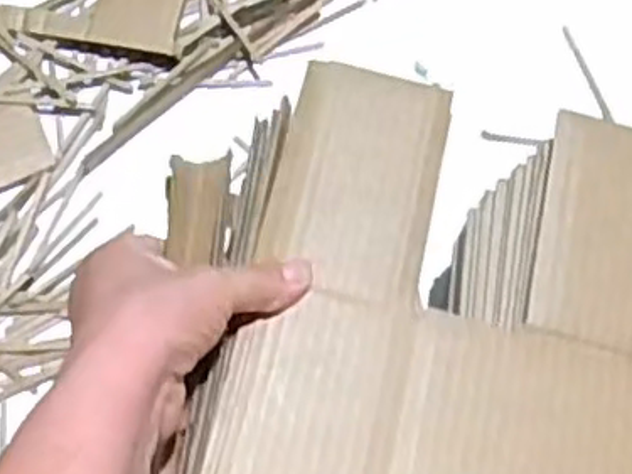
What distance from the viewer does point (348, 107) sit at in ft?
1.632

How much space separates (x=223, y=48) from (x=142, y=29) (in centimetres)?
4.9

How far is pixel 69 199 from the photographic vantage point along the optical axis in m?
0.554

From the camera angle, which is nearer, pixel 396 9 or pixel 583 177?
pixel 583 177

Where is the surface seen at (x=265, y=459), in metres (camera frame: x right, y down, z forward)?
(-0.021, 0.093, 0.421)

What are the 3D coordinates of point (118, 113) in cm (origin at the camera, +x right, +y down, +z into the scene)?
(-11.4, -7.1, 57.5)

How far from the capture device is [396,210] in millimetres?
475

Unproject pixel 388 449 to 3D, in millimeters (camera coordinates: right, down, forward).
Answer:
(30, 89, 431)

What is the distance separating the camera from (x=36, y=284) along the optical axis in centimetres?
53.5

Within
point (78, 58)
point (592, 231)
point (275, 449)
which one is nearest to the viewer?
point (275, 449)

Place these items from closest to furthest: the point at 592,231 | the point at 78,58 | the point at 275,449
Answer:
1. the point at 275,449
2. the point at 592,231
3. the point at 78,58

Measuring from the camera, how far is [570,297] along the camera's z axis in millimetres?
469

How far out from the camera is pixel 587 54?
0.636 meters

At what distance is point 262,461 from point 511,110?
0.292 meters

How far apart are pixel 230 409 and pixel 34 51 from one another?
0.270 m

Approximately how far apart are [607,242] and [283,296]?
15.6cm

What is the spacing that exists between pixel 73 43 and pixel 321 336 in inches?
10.02

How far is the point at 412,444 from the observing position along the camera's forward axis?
0.433 metres

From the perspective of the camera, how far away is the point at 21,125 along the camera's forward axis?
0.564m

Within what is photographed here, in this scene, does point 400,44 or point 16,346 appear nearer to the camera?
point 16,346

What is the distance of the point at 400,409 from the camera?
0.439 metres

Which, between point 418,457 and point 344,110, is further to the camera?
point 344,110

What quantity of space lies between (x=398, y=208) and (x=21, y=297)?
0.209 meters
